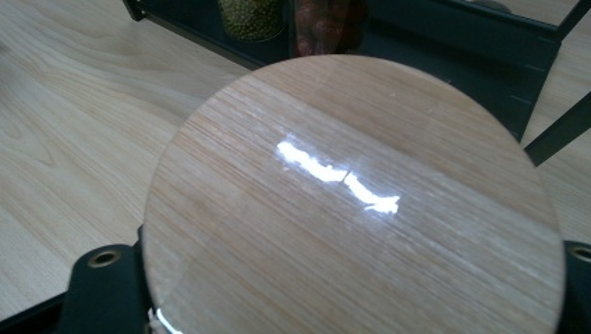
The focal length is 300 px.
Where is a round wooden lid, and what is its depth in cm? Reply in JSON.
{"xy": [350, 215], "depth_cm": 6.5}
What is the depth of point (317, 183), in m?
0.069
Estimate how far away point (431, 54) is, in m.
0.294
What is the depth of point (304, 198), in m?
0.068
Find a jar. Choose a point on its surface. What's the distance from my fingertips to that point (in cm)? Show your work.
Where the fingertips would meet: at (319, 184), depth ≈ 11.2 cm
Jar: at (251, 17), depth ≈ 28.1 cm
Forward = object depth − fingertip depth = 28.1 − 11.2 = 16.9 cm
Right of the fingertips ≈ -4.9 cm
Down from the fingertips ≈ -14.6 cm
Total distance = √(forward² + right² + down²) = √(16.9² + (-4.9)² + (-14.6)²) = 22.9 cm
